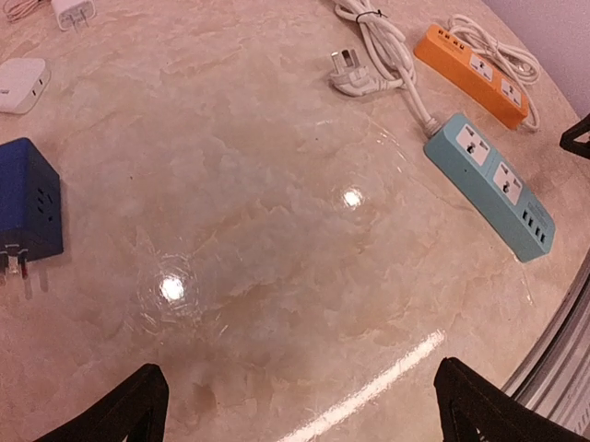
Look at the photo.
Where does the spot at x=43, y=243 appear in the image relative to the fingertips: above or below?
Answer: above
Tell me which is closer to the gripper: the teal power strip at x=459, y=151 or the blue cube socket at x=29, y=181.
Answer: the blue cube socket
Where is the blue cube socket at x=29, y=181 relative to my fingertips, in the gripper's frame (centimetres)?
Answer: 15.4 cm to the left, then 4.5 cm up, then 7.7 cm forward
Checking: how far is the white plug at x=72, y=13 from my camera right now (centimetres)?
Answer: 22.8 cm
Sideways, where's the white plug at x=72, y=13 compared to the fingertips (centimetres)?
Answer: 22.8 cm to the left
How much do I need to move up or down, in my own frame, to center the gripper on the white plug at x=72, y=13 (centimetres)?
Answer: 17.7 cm up
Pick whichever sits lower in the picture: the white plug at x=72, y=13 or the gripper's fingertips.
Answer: the gripper's fingertips
